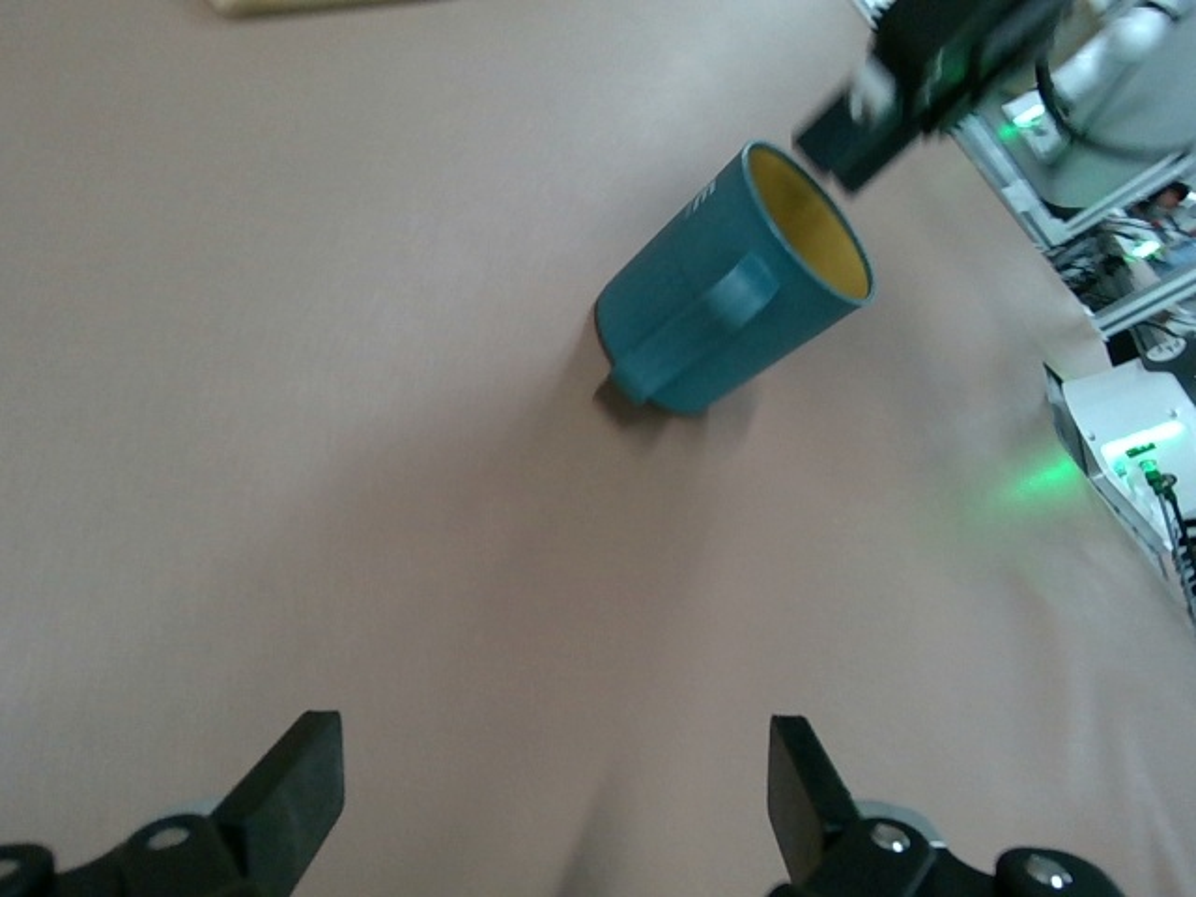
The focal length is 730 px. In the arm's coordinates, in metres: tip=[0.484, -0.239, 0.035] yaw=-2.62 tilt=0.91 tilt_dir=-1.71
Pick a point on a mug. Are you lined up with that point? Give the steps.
Mug: pixel (757, 266)
Spot straight below the gripper: (460, 763)
Offset right in the picture ≈ 0.062 m
Offset up in the picture ≈ 0.165 m
Picture right, in the arm's axes = (cos(yaw), sin(yaw)) = (cos(-2.62), sin(-2.62)) = (-0.867, -0.498)
Picture up, in the arm's axes = (-sin(yaw), cos(yaw)) = (0.498, -0.867)
Move = offset right × picture right + offset up × picture up = 0.062 × (-0.867, -0.498) + 0.165 × (0.498, -0.867) = (0.028, -0.174) m
New position = tip + move = (0.484, -0.239) + (0.028, -0.174) = (0.512, -0.413) m
Distance to move = √(0.028² + (-0.174)²) = 0.176 m
Lined up (within 0.02 m)? 0.176 ≥ 0.02, so no
